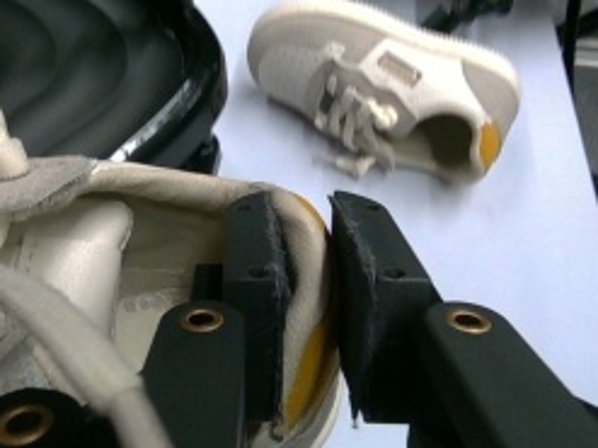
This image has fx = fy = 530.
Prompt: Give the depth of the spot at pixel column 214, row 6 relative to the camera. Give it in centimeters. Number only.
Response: 41.1

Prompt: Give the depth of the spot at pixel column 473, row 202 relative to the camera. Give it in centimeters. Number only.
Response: 32.0

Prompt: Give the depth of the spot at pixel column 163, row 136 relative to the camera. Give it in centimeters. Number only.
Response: 19.9

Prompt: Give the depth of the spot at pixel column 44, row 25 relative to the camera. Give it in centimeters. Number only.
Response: 21.6

